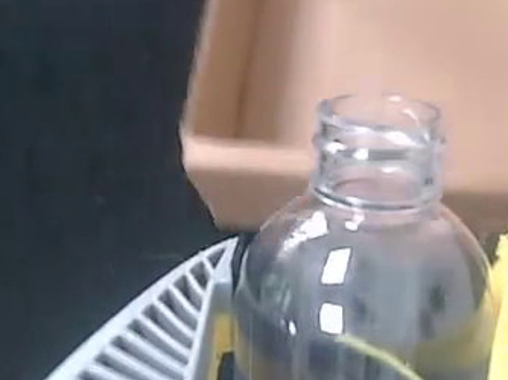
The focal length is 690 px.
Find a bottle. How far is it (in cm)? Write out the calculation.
Pixel: (365, 259)
Endpoints: (234, 315), (493, 318)
Size in pixels = √((493 − 234)² + (318 − 315)²) = 259 px
True size ≈ 4.2 cm
Depth = focal length × true size ÷ size in pixels = 690 × 4.2 ÷ 259 = 11.2 cm
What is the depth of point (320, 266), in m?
0.109
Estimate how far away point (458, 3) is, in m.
0.281
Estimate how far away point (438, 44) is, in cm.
27.3
